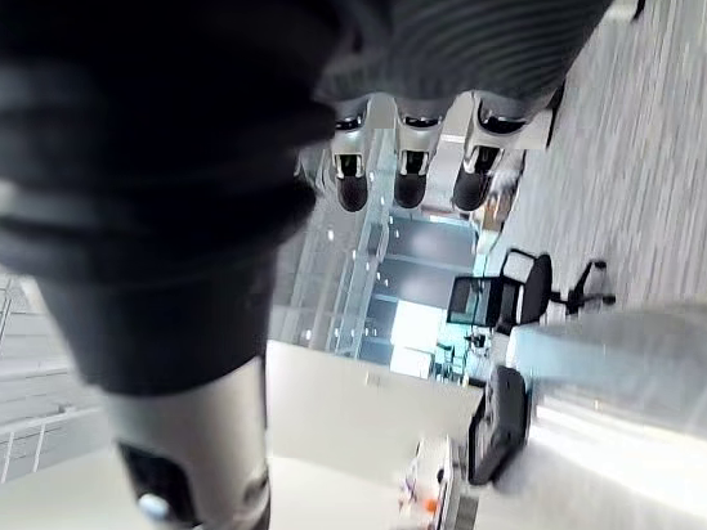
**So how far away from us is point (152, 468) in this picture? I need it in cm. Return JSON.**
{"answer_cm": 6.4}

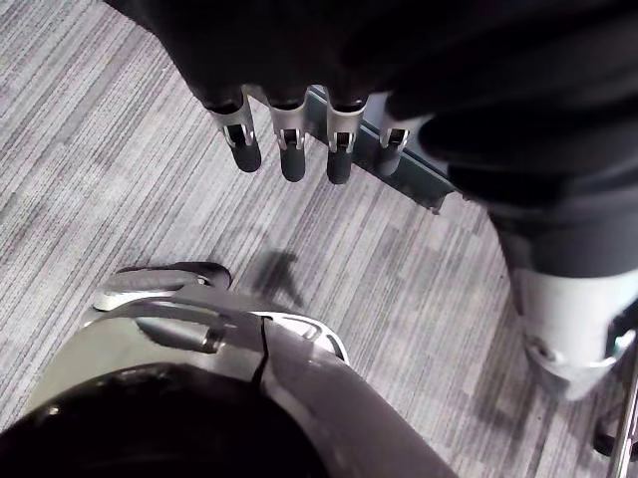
**So how far away from us is point (99, 392) in this picture? I need it in cm. Return JSON.**
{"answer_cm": 10.7}

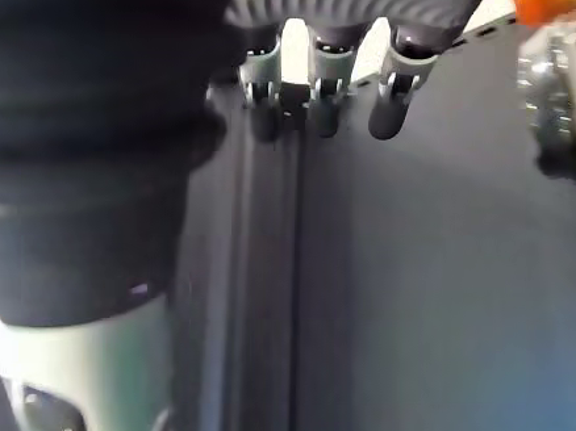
**So how far away from us is point (172, 180) in this picture? I need it in cm. Return JSON.**
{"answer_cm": 5.9}

